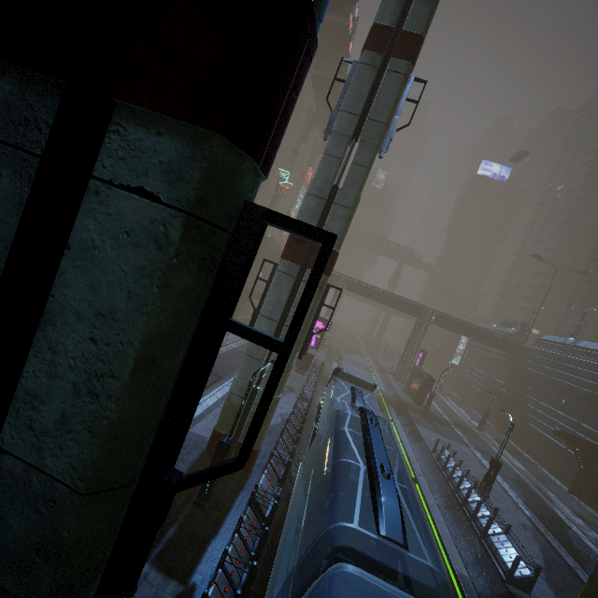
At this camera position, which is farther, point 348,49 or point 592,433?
point 348,49

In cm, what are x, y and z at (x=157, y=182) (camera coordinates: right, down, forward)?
(-92, -75, 193)

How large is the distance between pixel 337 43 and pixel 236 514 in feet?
171

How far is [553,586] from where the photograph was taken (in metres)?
13.5

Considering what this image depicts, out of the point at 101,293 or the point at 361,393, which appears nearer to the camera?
the point at 101,293

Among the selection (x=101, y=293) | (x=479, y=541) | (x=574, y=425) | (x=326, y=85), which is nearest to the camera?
(x=101, y=293)

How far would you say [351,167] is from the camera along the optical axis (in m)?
12.2

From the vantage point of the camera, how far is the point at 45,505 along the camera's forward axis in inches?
80.7

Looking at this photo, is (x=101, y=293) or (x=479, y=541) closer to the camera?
(x=101, y=293)

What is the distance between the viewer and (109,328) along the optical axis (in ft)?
6.50

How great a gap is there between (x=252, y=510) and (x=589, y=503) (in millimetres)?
31815

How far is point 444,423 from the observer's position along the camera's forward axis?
32594mm

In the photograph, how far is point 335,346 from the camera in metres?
61.2

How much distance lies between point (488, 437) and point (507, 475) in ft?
32.8

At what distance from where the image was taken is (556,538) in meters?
17.7

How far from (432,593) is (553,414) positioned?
29.9 m

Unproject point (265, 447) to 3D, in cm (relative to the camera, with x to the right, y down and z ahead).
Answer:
(-170, 759, 1532)

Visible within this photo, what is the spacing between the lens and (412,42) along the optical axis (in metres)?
11.8

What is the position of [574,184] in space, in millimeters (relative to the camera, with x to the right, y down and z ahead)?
(64652, -26893, 70250)

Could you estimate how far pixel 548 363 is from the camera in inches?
1403

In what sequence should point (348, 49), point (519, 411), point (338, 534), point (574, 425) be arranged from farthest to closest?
1. point (348, 49)
2. point (519, 411)
3. point (574, 425)
4. point (338, 534)

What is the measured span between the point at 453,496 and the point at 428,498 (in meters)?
2.20

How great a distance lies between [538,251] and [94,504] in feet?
311
